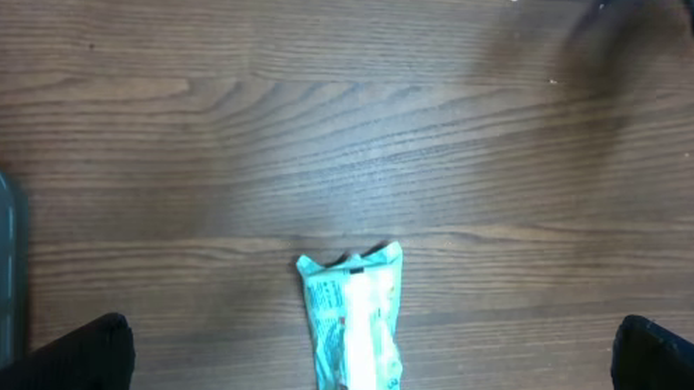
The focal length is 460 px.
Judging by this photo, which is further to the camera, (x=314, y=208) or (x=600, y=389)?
(x=600, y=389)

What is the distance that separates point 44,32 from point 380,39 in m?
0.254

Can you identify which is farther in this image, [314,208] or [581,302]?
[581,302]

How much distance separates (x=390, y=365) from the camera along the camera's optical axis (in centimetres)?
34.0

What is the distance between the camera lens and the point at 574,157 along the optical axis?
40.1cm

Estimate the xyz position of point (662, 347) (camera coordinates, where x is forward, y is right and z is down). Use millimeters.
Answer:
(75, 53, 26)

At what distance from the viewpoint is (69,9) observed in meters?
0.340

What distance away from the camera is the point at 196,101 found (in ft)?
1.160

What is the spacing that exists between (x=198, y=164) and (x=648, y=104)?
408mm

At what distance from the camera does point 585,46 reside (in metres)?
0.404

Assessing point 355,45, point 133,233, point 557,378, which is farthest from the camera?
point 557,378

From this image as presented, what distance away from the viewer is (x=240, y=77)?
358 millimetres

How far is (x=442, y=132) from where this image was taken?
1.255ft

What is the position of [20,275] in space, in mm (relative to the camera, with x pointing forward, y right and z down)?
(320, -223, 55)

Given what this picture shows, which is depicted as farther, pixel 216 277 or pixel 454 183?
pixel 454 183

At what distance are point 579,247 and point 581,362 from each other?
10.2 centimetres

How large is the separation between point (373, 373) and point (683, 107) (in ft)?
1.253

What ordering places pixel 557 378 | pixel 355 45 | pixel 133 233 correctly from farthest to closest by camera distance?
pixel 557 378 → pixel 355 45 → pixel 133 233

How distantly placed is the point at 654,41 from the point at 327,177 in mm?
340

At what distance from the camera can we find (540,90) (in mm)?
396

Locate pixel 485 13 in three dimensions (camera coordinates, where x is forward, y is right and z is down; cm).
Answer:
(38.9, 12.2, -16.0)

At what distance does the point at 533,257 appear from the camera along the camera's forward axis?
1.292ft

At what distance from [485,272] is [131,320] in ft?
0.928
